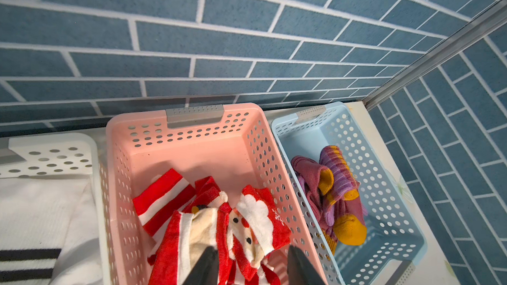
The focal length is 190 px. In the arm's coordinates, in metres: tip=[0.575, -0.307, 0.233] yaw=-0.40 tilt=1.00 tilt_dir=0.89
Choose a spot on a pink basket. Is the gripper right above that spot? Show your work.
Pink basket: pixel (216, 140)
Going straight down, the gripper lands at: (203, 245)
Gap right in the image ≈ 0.014 m
Gap up in the image ≈ 0.158 m
Image right, in the arm's axes = (cos(yaw), sin(yaw)) = (cos(-0.40), sin(-0.40)) = (0.921, -0.389)
Image up, in the arm's axes = (-sin(yaw), cos(yaw)) = (0.389, 0.921)
Move = gap right * image right + gap up * image up = 0.014 * (0.921, -0.389) + 0.158 * (0.389, 0.921) = (0.074, 0.140) m
Goal = tip + move = (0.575, -0.307) + (0.074, 0.140) = (0.649, -0.167) m
Distance to move = sqrt(0.074^2 + 0.140^2) = 0.158 m
Lined up (within 0.02 m)? 0.158 >= 0.02, so no
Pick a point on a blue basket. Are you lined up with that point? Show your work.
Blue basket: pixel (319, 126)
Going straight down, the gripper lands at: (203, 245)
Gap right in the image ≈ 0.266 m
Gap up in the image ≈ 0.242 m
Image right, in the arm's axes = (cos(yaw), sin(yaw)) = (cos(-0.40), sin(-0.40)) = (0.921, -0.389)
Image up, in the arm's axes = (-sin(yaw), cos(yaw)) = (0.389, 0.921)
Move = gap right * image right + gap up * image up = 0.266 * (0.921, -0.389) + 0.242 * (0.389, 0.921) = (0.339, 0.119) m
Goal = tip + move = (0.575, -0.307) + (0.339, 0.119) = (0.914, -0.188) m
Distance to move = sqrt(0.339^2 + 0.119^2) = 0.359 m
Lined up (within 0.02 m)? 0.359 >= 0.02, so no
